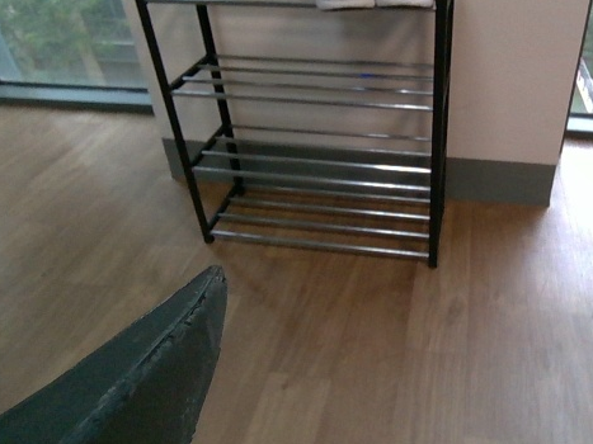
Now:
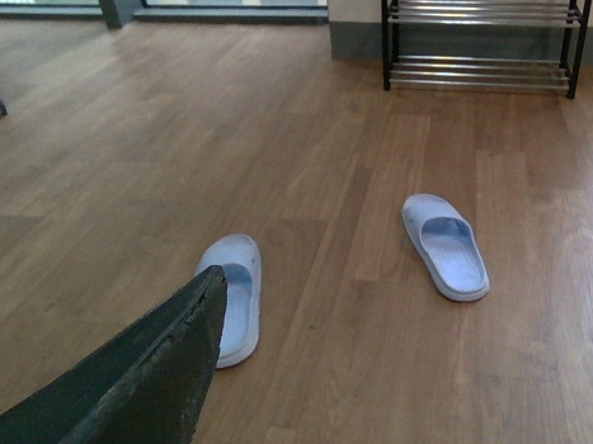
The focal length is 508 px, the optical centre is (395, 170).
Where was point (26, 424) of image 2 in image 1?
on the gripper
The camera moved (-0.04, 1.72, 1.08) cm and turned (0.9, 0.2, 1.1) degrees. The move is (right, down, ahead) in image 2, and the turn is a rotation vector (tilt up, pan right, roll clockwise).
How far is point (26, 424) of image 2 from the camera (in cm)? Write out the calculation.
Match in image 1: it moves with the camera, so can't triangulate
Depth by eye ≈ 6.0 cm
